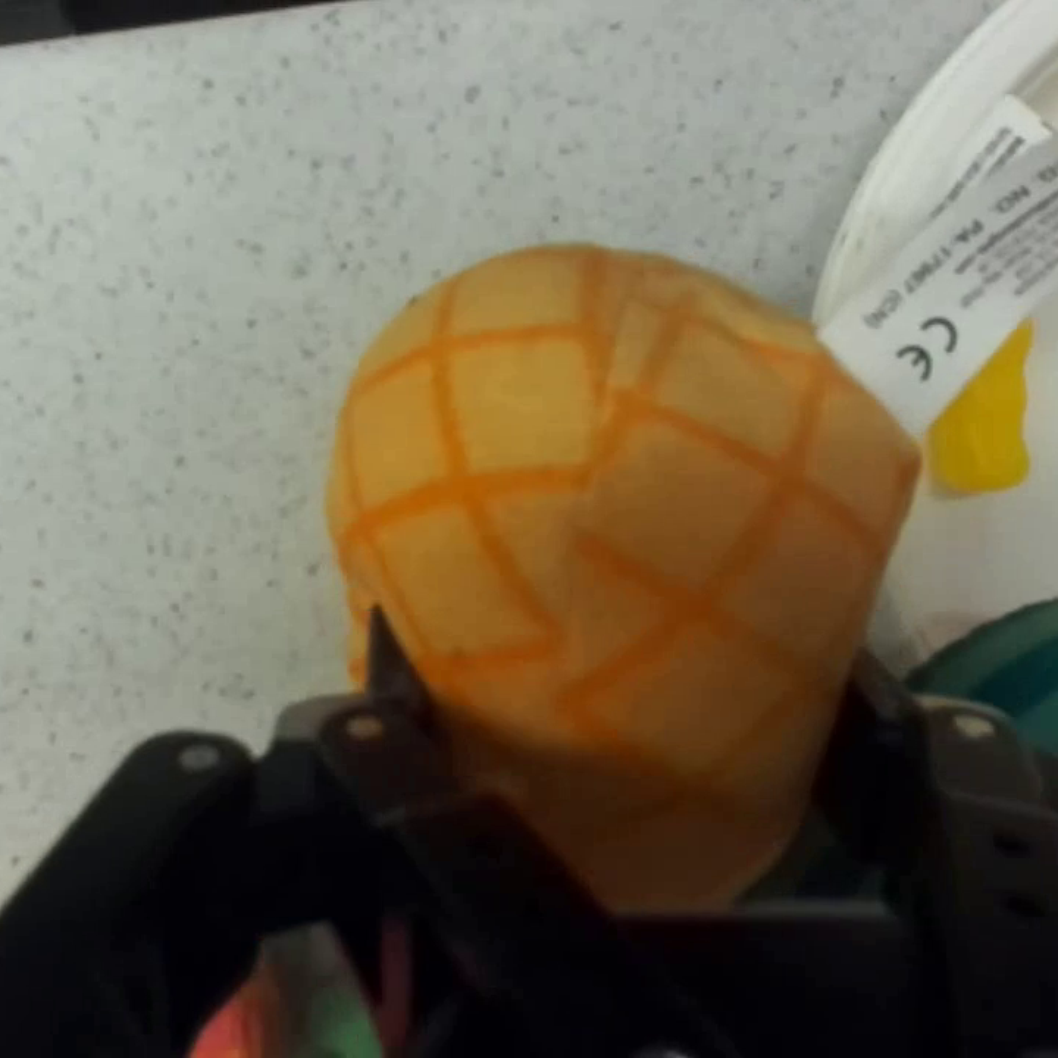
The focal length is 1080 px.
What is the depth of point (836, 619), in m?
0.135
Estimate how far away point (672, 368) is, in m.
0.135
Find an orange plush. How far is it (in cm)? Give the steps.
Position in the image: (620, 468)
Endpoints: (330, 477), (853, 655)
Apparent size = √((853 - 330)² + (655 - 477)²) = 552 px
Physical size ≈ 7.3 cm
Depth = focal length · physical size / apparent size = 1080 · 7.3 / 552 = 14.3 cm
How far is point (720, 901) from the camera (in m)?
0.141
